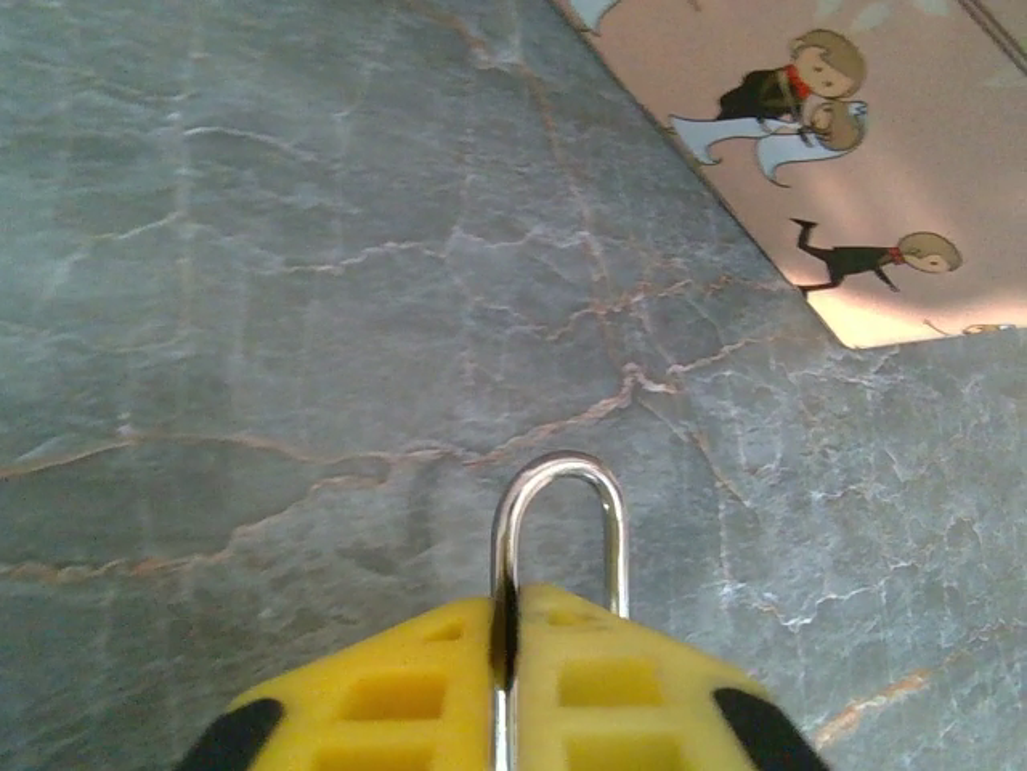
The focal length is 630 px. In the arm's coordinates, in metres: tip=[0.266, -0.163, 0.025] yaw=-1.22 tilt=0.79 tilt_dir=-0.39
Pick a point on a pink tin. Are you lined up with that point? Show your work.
Pink tin: at (835, 146)
Spot straight below the gripper: (463, 600)
Gap right in the picture ~ 0.063 m
Gap up in the picture ~ 0.081 m
Picture right, in the arm's axes = (cos(yaw), sin(yaw)) = (cos(-1.22), sin(-1.22)) = (0.344, -0.939)
Picture up, in the arm's axes = (-sin(yaw), cos(yaw)) = (0.939, 0.344)
Move = gap right * picture right + gap up * picture up = 0.063 * (0.344, -0.939) + 0.081 * (0.939, 0.344) = (0.098, -0.031) m
Target = tip + move = (0.266, -0.163) + (0.098, -0.031) = (0.364, -0.194) m
Length of the move = sqrt(0.098**2 + (-0.031)**2) = 0.103 m
Lined up (within 0.02 m)? 0.103 >= 0.02, so no
